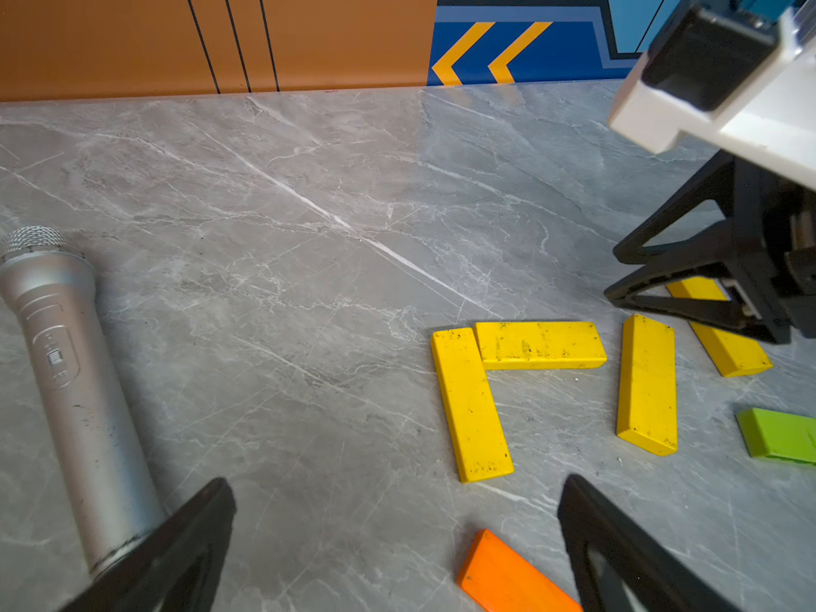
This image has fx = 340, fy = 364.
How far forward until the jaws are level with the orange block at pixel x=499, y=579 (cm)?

3.3 cm

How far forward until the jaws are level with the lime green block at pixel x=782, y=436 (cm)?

9.9 cm

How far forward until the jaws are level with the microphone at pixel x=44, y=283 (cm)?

12.9 cm

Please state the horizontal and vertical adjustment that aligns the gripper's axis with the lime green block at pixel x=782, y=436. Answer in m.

Right: 0.249 m, down: 0.087 m

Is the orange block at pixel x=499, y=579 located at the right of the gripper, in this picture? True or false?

True

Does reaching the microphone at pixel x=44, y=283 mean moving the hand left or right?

Left

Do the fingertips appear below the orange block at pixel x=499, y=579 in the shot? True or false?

False

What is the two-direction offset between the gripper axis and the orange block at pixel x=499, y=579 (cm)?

Right: 5.1 cm, down: 10.8 cm

